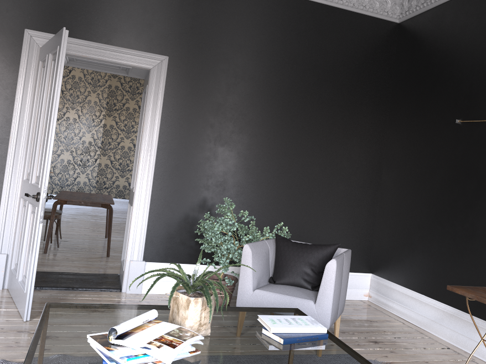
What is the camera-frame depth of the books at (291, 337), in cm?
250.7
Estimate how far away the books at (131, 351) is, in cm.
197.9
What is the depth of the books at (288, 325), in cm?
257.1
